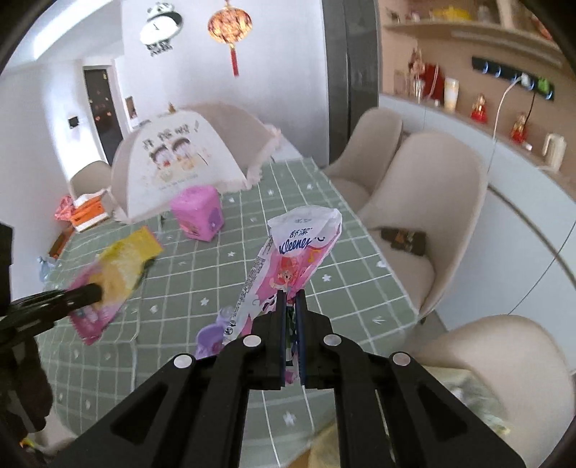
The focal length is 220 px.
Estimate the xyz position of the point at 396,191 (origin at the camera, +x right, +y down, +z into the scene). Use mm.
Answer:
(427, -201, 794)

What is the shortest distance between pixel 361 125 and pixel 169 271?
1.139 metres

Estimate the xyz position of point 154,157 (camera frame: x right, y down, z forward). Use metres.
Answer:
(-0.377, -0.238, 0.508)

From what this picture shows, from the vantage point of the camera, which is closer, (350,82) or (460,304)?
(460,304)

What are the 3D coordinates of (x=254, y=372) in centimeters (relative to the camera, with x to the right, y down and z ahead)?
(-1.2, 4.4, 6.6)

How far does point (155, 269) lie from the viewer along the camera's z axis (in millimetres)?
383

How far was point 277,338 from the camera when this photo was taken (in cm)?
8.2

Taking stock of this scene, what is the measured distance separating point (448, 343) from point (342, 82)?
74.30 inches

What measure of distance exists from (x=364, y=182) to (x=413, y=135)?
1.441ft

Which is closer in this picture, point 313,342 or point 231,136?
point 313,342

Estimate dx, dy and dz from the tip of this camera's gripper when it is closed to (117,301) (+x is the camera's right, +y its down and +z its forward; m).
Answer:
(-0.163, 0.019, 0.030)

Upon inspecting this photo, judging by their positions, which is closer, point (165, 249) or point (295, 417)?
point (295, 417)

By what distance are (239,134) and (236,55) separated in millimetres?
1408

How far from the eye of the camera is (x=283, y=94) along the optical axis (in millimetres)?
1722

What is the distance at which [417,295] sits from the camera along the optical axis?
2.195 ft

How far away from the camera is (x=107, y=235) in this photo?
0.473 meters

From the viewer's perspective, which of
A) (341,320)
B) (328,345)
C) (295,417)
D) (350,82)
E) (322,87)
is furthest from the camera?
(322,87)

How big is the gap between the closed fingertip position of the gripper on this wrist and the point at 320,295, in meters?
0.204

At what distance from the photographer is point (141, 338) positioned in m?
0.274

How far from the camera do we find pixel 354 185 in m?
1.185

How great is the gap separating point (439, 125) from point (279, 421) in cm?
112.9

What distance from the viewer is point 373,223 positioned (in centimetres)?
91.5

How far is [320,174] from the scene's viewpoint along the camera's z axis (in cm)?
60.5

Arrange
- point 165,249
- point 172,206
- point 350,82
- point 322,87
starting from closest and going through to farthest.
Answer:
1. point 172,206
2. point 165,249
3. point 350,82
4. point 322,87

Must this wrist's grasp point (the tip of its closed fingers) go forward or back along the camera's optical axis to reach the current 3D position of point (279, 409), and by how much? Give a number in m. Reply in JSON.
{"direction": "forward", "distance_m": 0.078}

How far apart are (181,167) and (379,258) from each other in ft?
1.756

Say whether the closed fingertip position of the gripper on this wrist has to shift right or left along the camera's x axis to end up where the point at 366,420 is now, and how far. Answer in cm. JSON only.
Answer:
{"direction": "right", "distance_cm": 1.8}
